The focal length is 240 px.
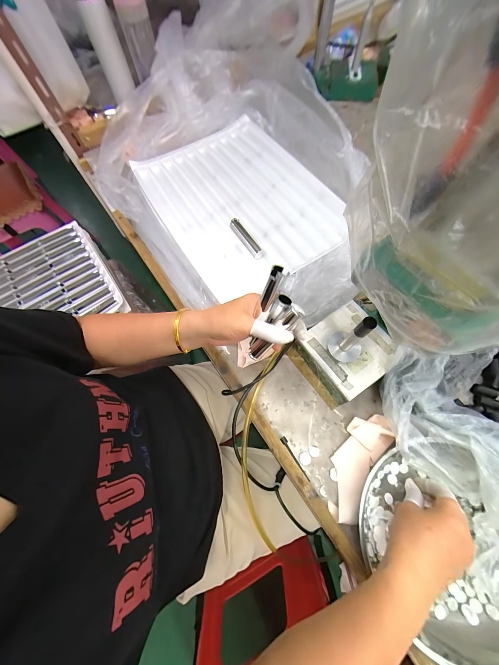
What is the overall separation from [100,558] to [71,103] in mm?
873

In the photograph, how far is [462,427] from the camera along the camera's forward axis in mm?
317

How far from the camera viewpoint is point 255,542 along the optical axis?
38.6 centimetres

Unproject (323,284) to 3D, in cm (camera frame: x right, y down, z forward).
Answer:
(12.0, -7.9, 39.2)

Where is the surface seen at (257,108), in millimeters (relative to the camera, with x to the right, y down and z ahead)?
(18, -555, 592)

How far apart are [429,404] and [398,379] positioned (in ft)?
0.171

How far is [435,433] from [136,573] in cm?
37.8

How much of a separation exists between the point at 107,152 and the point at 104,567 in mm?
791

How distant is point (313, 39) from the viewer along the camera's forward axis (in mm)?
692

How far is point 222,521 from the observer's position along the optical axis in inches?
14.75

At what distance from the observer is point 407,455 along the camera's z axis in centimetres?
31.1

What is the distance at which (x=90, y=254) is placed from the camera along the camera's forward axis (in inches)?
23.06

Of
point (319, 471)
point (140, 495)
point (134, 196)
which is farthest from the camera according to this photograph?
point (134, 196)

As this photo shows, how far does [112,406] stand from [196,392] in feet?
0.828

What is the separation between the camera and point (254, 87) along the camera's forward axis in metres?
0.565

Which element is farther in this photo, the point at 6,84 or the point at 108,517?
the point at 6,84

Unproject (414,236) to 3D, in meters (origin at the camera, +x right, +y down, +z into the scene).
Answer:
(0.110, -0.064, 0.160)

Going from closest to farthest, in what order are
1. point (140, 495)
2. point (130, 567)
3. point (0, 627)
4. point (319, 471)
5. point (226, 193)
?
point (0, 627)
point (130, 567)
point (140, 495)
point (319, 471)
point (226, 193)

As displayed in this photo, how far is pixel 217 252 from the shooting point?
0.460 metres

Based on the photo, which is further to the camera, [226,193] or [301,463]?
[226,193]

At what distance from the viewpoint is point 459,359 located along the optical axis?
0.347 metres

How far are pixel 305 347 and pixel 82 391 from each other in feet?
0.972

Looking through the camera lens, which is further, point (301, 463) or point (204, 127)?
point (204, 127)
